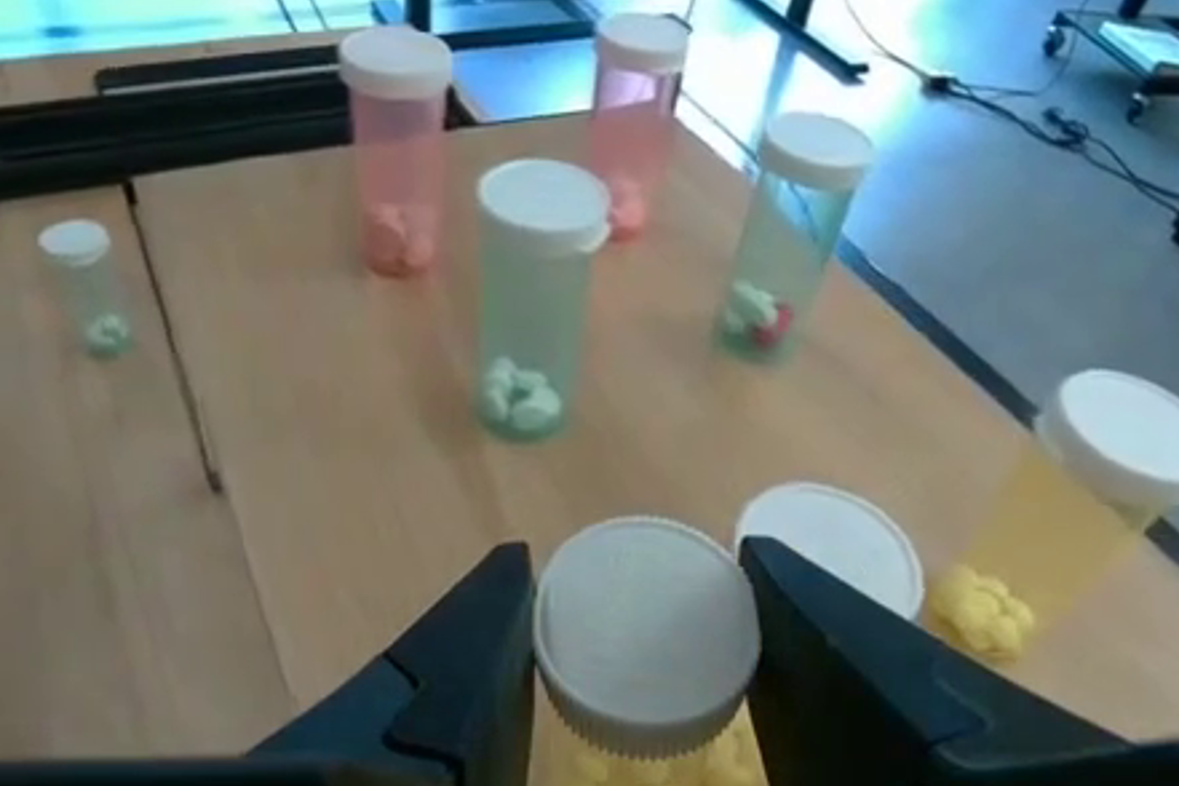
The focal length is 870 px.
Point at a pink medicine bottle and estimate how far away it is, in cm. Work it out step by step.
Location: (397, 62)
Endpoints: (395, 28), (395, 276)
Span in pixels = 276 - 28 = 248 px
Real span ≈ 6.5 cm
Distance from the camera = focal length × real span / span in pixels = 870 × 6.5 / 248 = 22.8 cm
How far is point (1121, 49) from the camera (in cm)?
280.0
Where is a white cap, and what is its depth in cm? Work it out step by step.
Location: (645, 640)
Endpoints: (646, 519), (646, 755)
Span in pixels = 755 - 519 = 236 px
Real span ≈ 2.6 cm
Distance from the camera = focal length × real span / span in pixels = 870 × 2.6 / 236 = 9.6 cm
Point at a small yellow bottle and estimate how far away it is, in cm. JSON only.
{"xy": [1121, 453], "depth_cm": 13.9}
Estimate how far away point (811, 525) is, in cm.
18.5
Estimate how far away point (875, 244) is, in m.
2.14
